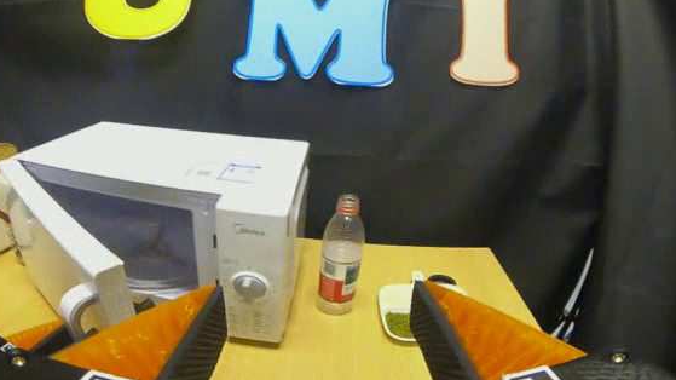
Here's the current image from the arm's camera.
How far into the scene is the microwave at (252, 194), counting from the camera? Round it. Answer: 17 inches.
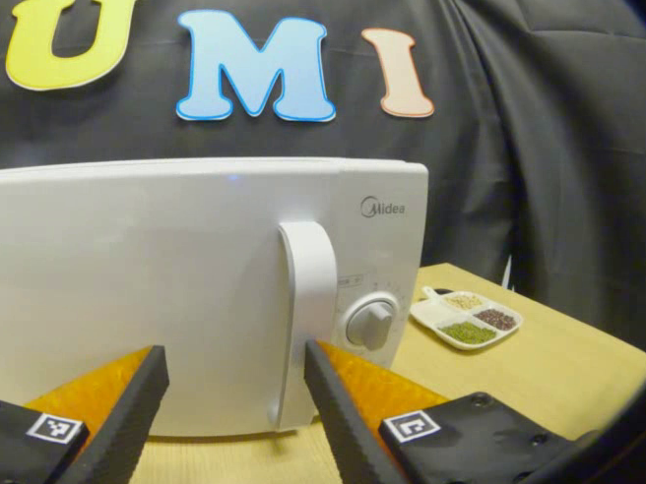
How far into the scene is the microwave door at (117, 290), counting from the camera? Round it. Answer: 5 inches.
